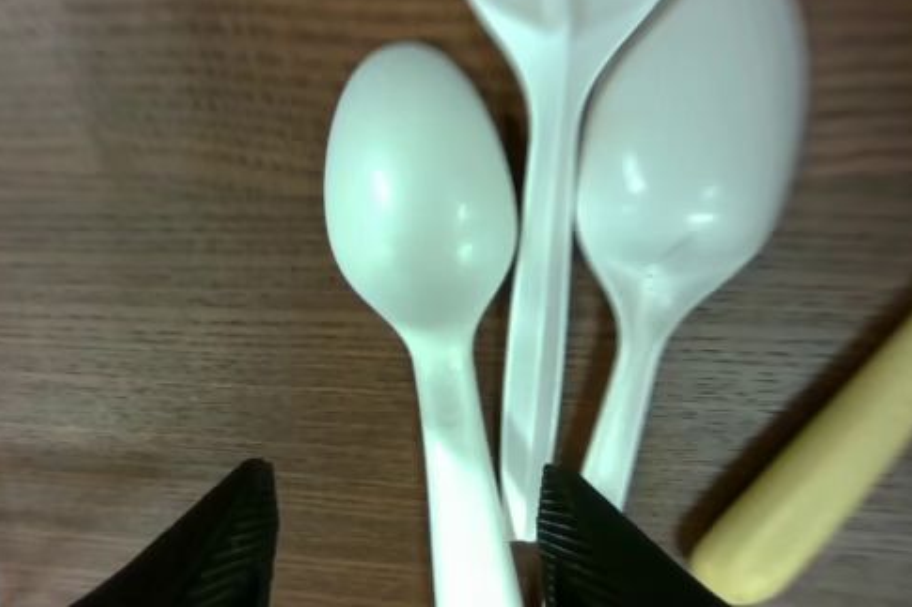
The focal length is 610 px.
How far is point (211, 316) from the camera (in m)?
0.13
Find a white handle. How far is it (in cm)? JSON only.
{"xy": [472, 553], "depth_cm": 13.9}
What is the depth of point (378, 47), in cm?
10.6
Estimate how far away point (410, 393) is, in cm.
13.1
